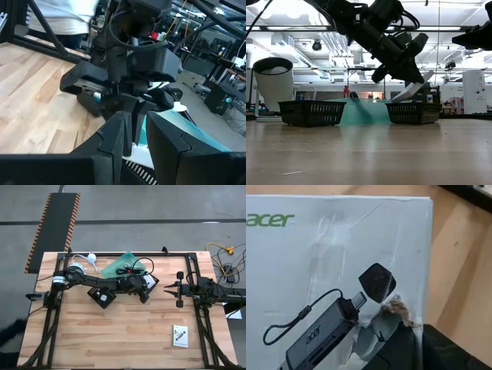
* **Euclidean the spot at pixel [468, 237]–the white printed packet at [327, 282]:** 27.6 centimetres.
* **closer one (the spot at pixel [468, 237], the spot at pixel [270, 300]):** The spot at pixel [270, 300].
* **the spot at pixel [477, 274] behind the spot at pixel [247, 205] (depth):** 18.0 centimetres.
* **the white printed packet at [327, 282] vs the spot at pixel [484, 350] farther:** The spot at pixel [484, 350].
* **depth of the spot at pixel [374, 211]:** 10.9 centimetres.
* **viewer distance to the spot at pixel [464, 287]:** 27.8 centimetres.
* **3D dist the spot at pixel [270, 300] to the spot at pixel [247, 205]:** 4.3 centimetres.
